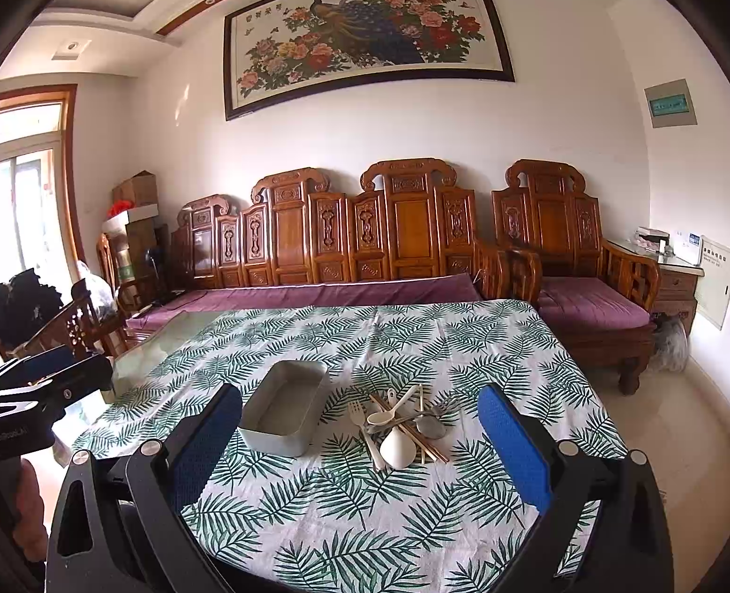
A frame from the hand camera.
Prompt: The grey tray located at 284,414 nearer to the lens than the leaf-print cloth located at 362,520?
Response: nope

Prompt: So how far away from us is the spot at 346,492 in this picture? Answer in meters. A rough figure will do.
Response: approximately 0.34 m

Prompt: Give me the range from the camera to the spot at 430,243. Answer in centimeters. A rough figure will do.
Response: approximately 151 cm

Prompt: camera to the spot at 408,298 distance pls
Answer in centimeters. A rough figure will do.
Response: approximately 128 cm

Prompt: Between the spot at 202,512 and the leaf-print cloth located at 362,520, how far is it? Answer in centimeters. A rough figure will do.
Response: approximately 24 cm

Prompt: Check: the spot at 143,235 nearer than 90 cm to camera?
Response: nope

